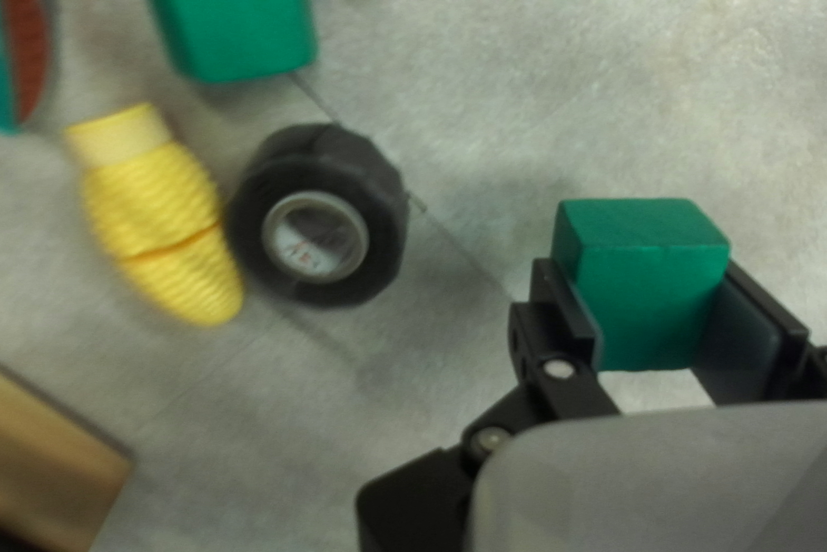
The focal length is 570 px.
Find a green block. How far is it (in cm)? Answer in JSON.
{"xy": [655, 301], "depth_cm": 14.4}
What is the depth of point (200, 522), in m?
0.32
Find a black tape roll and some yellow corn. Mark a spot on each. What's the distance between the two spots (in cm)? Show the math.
Black tape roll: at (318, 217), depth ≈ 16.8 cm
Yellow corn: at (165, 226), depth ≈ 16.8 cm
Offset in the image plane ≈ 4.5 cm
Depth offset = 16.8 - 16.8 = 0.0 cm
Total distance = sqrt(offset in the image plane^2 + depth offset^2) = sqrt(4.5^2 + 0.0^2) = 4.5 cm
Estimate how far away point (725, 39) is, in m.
0.16
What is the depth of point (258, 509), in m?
0.31
